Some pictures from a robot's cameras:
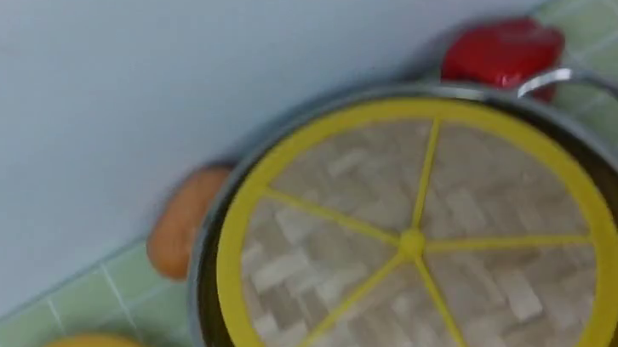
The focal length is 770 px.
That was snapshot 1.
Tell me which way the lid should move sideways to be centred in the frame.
left
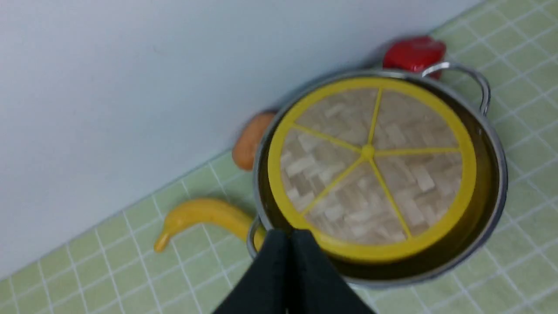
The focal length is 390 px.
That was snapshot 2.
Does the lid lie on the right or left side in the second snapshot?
right
